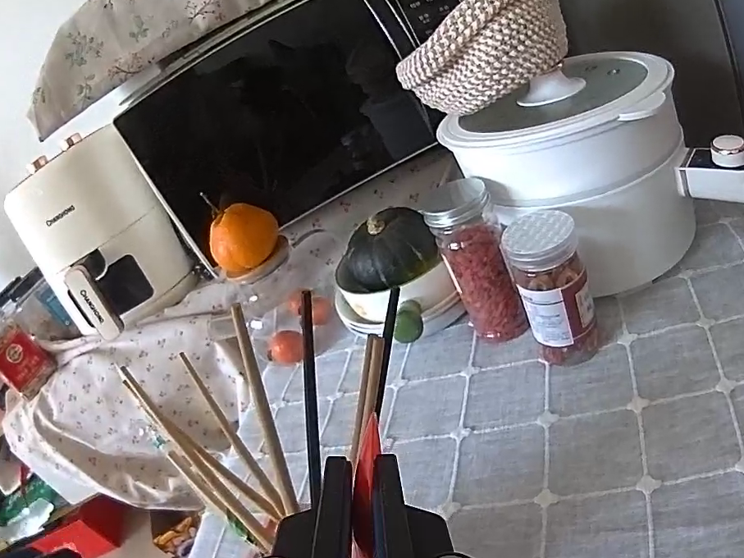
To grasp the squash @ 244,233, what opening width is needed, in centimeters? 8cm.
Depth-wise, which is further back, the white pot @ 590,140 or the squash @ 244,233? The squash.
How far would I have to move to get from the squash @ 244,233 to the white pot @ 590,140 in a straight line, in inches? 14in.
